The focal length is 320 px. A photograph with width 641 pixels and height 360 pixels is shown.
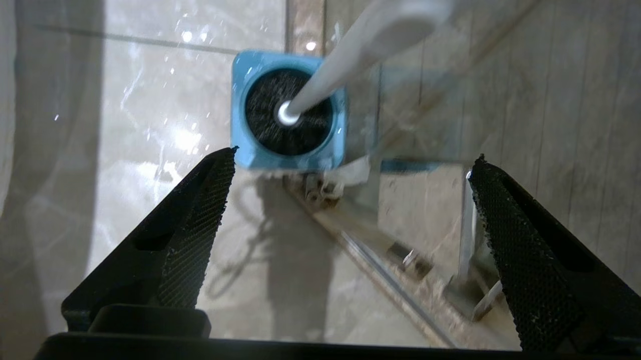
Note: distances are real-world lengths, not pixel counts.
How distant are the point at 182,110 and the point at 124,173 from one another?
0.11 metres

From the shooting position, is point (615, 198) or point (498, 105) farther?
point (615, 198)

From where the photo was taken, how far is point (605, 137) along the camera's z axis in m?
0.60

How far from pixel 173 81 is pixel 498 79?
499 mm

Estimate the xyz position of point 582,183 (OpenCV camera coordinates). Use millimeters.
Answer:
(484, 4, 599)

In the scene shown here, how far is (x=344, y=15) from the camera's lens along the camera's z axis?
0.41 m

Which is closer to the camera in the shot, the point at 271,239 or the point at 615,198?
the point at 271,239

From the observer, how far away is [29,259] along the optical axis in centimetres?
38.8

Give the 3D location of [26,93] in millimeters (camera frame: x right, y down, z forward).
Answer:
(-341, -101, 370)

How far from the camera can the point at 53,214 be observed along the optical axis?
0.39 metres

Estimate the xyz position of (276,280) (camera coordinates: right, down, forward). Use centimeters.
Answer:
(-7.0, 15.0, 48.8)

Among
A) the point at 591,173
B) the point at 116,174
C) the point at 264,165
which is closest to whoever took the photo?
the point at 264,165

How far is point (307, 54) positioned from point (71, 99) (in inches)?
11.33

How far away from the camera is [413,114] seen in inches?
19.58

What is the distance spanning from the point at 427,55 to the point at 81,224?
1.731 ft

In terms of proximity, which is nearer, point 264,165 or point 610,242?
point 264,165

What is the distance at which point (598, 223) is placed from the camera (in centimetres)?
62.1

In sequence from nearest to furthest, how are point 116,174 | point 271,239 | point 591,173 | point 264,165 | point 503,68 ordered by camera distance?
point 264,165 < point 116,174 < point 271,239 < point 503,68 < point 591,173

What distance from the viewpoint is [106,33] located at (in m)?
0.39

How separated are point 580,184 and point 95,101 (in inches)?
31.15

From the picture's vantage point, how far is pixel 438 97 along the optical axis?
507 millimetres

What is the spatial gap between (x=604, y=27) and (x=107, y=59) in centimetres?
80.7

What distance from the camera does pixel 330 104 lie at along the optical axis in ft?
0.96
